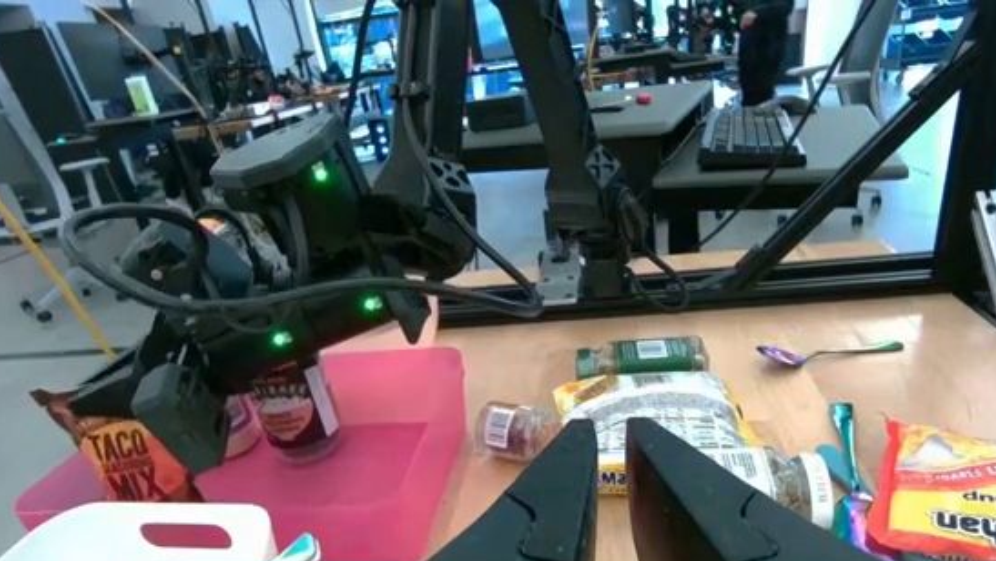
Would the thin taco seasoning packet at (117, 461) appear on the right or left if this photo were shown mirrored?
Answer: Right
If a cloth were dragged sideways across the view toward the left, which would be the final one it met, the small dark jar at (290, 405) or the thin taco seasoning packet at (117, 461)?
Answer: The thin taco seasoning packet
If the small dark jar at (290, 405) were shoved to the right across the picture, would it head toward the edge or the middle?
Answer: The middle
